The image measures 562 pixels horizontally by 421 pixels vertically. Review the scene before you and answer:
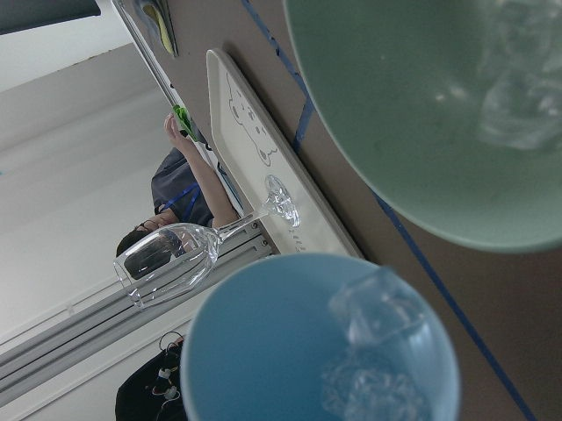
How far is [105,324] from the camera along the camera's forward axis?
0.593 meters

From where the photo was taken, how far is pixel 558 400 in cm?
22.5

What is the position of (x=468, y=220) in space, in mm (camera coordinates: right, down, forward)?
(66, 3, 144)

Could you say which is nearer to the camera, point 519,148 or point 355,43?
point 519,148

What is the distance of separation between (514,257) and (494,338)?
0.073 meters

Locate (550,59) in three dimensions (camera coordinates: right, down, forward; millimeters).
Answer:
(90, -52, 136)

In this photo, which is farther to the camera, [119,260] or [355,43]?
[119,260]

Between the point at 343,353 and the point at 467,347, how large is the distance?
0.146 m

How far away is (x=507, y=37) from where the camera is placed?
0.476 feet

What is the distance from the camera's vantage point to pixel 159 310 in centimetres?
60.9

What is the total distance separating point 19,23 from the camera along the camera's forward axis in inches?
31.25

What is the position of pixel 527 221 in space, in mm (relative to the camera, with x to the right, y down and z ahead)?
(78, 3, 129)

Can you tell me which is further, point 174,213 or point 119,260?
point 174,213

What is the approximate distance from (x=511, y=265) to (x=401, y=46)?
4.79 inches

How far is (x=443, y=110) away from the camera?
6.77 inches

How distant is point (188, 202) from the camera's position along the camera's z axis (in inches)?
60.96

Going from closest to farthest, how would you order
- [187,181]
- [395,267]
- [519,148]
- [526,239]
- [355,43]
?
[526,239] → [519,148] → [355,43] → [395,267] → [187,181]

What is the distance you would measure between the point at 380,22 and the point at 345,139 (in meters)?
0.051

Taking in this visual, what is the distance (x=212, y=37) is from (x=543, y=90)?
1.191 feet

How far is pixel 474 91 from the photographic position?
16.5cm

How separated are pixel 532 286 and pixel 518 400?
0.348 ft

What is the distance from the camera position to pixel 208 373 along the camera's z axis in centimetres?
16.6

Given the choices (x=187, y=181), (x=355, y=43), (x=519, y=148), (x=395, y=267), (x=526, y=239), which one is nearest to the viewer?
(x=526, y=239)
